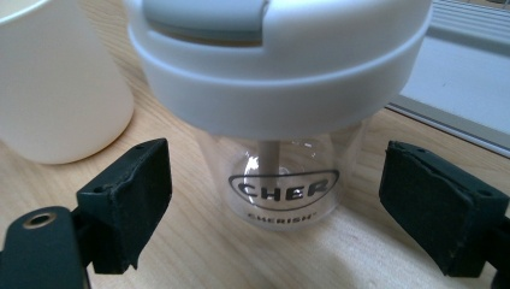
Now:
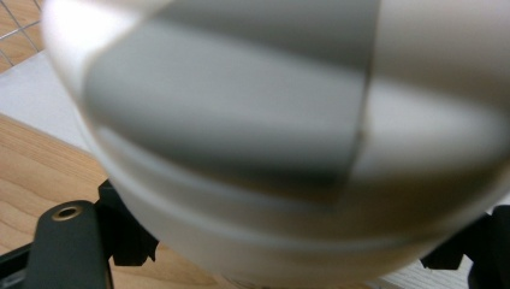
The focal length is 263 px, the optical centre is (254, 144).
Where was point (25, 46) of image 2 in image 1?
out of view
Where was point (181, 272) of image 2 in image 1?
[380, 148]
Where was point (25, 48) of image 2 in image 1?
out of view
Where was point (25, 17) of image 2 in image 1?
out of view
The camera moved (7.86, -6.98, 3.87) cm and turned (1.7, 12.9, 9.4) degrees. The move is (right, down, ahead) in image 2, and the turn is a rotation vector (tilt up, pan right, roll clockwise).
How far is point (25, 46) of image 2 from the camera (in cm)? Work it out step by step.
In image 1: out of view, so can't triangulate
Depth ≈ 29.0 cm
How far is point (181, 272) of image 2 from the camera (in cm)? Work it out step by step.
In image 1: (380, 148)
Lens distortion: small
Corrected for the turn = (380, 148) rotated by (-1.7, -12.9, -9.4) degrees = (313, 141)
Parallax in x = 313 − 181 = 132 px
Pixels from centre = 313 − 254 = 59 px
Depth = (focal length × move right − pixels from centre × move ahead) ÷ parallax = (263 × 7.86 − 59 × 3.87) ÷ 132 = (2067.18 − 228.33) ÷ 132 = 1838.85 ÷ 132 = 13.9 cm
